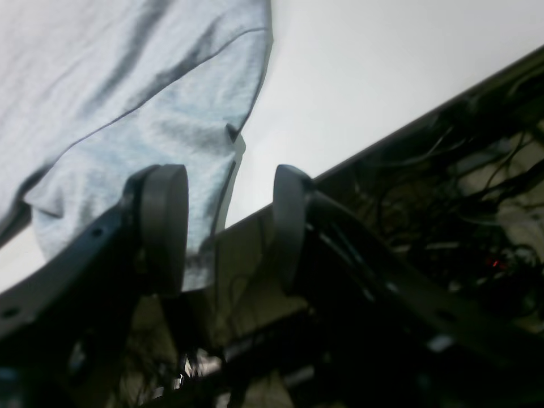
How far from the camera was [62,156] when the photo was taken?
0.801 ft

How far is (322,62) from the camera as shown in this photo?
0.227 metres

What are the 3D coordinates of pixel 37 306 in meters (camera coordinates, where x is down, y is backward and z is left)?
(0.018, -0.051, 0.041)

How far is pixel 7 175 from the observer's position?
25.6 cm

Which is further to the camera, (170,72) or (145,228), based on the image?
(170,72)

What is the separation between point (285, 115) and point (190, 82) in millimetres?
90

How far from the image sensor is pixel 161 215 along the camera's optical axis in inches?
3.21

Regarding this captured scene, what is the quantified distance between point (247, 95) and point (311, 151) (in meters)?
0.067

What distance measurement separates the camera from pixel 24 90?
290mm

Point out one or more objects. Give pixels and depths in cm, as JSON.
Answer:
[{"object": "sleeve", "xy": [154, 141], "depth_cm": 23.6}]

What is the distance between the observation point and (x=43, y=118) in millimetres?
271

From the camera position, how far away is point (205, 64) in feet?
0.822

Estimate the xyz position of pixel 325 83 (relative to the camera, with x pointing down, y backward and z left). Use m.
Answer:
(-0.085, -0.221, -0.037)

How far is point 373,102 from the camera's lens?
0.208 m

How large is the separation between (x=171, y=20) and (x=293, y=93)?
141mm

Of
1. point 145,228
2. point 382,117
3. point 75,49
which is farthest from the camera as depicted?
point 75,49

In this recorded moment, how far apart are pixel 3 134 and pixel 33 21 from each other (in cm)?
14.8

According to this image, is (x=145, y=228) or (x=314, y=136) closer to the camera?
(x=145, y=228)
